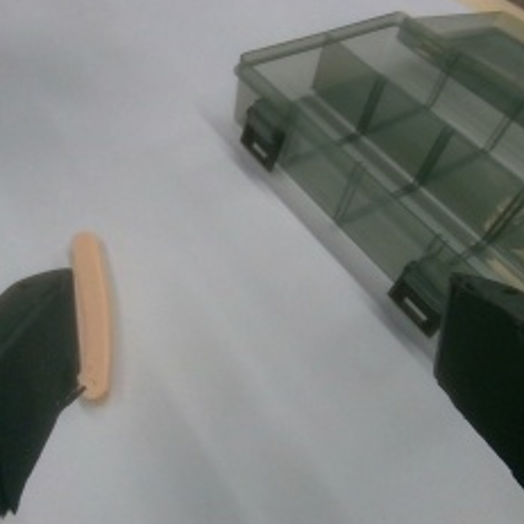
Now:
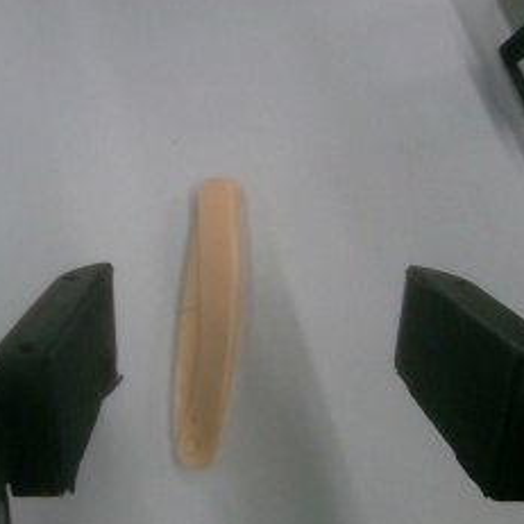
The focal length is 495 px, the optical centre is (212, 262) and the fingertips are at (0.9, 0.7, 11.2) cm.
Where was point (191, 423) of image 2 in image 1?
[88, 370]
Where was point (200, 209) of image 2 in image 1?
[73, 249]
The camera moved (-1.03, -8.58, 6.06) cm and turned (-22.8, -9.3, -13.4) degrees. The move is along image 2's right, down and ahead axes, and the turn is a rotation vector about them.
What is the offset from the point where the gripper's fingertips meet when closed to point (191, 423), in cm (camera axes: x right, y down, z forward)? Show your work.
Match in image 1: (88, 370)
Lens distortion: small
Corrected for the turn = (88, 370) rotated by (22.8, 9.3, 13.4) degrees = (173, 150)
Parallax in y = 150 - 423 = -273 px
Pixels from centre = 150 - 262 = -112 px
Depth = (focal length · move down - pixels from centre · move ahead) / parallax = (495 · (-8.58) - (-112) · 6.06) / (-273) = (-4247.1 - (-678.72)) / (-273) = -3568.38 / (-273) = 13.1 cm
Right of the camera = (x - centre x) · depth / focal length = (191 - 212) · 13.1 / 495 = -0.6 cm
Down from the camera = (y - centre y) · depth / focal length = (423 - 262) · 13.1 / 495 = 4.3 cm
Offset = (right, down, depth) - fingertips = (-0.6, 4.3, 13.1) - (0.9, 0.7, 11.2) = (-1.5, 3.6, 1.9) cm
Between the fingers? no
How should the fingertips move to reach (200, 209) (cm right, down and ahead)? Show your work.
Match in image 1: (73, 249)
Lens distortion: small
Corrected for the turn = (73, 249) rotated by (22.8, 9.3, 13.4) degrees = (178, 18)
Parallax in y = 18 - 209 = -191 px
Pixels from centre = 18 - 262 = -244 px
Depth = (focal length · move down - pixels from centre · move ahead) / parallax = (495 · (-8.58) - (-244) · 6.06) / (-191) = (-4247.1 - (-1478.64)) / (-191) = -2768.46 / (-191) = 14.5 cm
Right of the camera = (x - centre x) · depth / focal length = (200 - 212) · 14.5 / 495 = -0.4 cm
Down from the camera = (y - centre y) · depth / focal length = (209 - 262) · 14.5 / 495 = -1.6 cm
Offset = (right, down, depth) - fingertips = (-0.4, -1.6, 14.5) - (0.9, 0.7, 11.2) = (-1.3, -2.3, 3.3) cm
Between the fingers? no
